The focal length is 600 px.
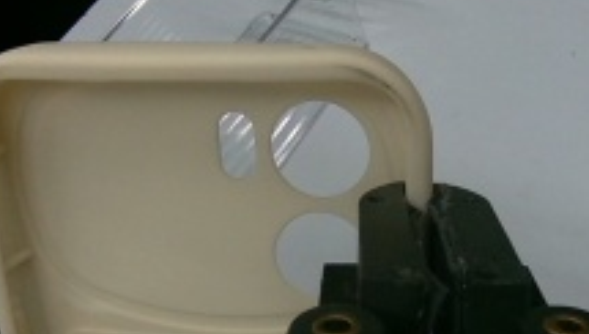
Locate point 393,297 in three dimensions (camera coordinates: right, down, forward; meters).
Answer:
(0.013, 0.017, 0.075)

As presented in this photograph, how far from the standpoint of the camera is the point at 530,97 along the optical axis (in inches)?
12.14

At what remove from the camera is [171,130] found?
0.338 feet

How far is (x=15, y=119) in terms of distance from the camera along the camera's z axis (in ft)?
0.344

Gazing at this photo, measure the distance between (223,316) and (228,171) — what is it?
0.030 metres

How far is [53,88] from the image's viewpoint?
10.3 cm

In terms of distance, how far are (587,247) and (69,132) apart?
0.747 feet

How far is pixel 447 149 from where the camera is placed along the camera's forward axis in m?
0.309

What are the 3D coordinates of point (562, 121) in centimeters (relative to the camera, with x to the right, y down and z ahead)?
(13.8, -2.3, 29.2)

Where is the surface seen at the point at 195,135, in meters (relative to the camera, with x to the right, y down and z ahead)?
(-0.016, -0.005, 0.103)

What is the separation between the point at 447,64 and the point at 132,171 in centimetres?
26.9

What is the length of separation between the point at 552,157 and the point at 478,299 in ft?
0.779

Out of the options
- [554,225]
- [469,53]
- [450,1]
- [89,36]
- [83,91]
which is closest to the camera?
[83,91]

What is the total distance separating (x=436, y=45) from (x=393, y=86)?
28.0 cm

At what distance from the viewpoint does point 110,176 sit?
108mm

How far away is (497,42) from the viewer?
1.106 ft

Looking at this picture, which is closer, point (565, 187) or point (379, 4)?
point (565, 187)

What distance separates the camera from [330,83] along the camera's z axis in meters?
0.095

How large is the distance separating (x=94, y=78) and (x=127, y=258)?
3.6cm

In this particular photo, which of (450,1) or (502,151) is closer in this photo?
(502,151)

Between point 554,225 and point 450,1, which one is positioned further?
point 450,1

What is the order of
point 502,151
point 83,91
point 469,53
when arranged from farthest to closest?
point 469,53
point 502,151
point 83,91

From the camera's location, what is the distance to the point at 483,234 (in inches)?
3.32
